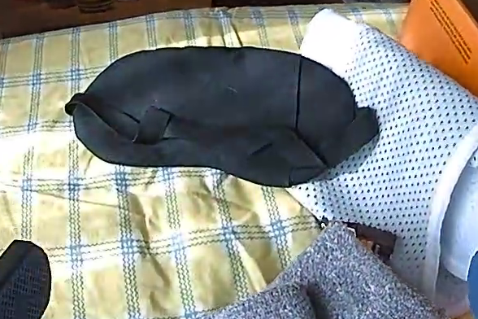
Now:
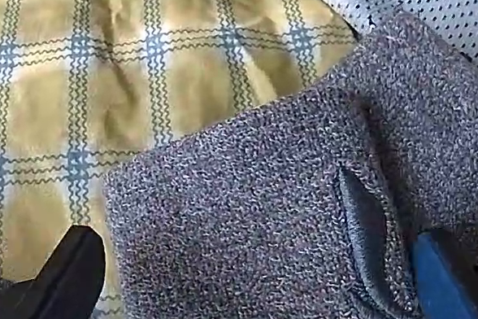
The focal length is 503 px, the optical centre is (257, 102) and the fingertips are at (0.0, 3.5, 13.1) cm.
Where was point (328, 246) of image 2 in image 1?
out of view
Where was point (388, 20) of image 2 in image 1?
[334, 219]
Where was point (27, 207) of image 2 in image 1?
out of view
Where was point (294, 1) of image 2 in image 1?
[272, 198]
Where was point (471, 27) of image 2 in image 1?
[397, 211]
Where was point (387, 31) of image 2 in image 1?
[326, 238]
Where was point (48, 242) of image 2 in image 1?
out of view
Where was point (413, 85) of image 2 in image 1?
[341, 276]
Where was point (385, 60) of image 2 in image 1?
[325, 259]
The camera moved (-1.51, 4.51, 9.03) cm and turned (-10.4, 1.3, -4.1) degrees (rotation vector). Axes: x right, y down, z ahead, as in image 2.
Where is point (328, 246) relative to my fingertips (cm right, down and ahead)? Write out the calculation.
Same point in image 1: out of view, so can't triangulate
Depth ≈ 11.4 cm
Right of the camera ≈ 1.7 cm
Down from the camera ≈ 3.4 cm
From the fingertips = (right, down, depth) − fingertips = (1.7, 3.4, 11.4) − (0.0, 3.5, 13.1) = (1.7, -0.1, -1.7) cm
Between the fingers? yes
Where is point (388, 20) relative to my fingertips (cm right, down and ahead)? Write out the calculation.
Same point in image 1: (334, 219)
Lens distortion: too large to triangulate
Depth ≈ 15.1 cm
Right of the camera ≈ 4.1 cm
Down from the camera ≈ -2.5 cm
From the fingertips = (right, down, depth) − fingertips = (4.1, -2.5, 15.1) − (0.0, 3.5, 13.1) = (4.1, -6.0, 2.0) cm
Between the fingers? no
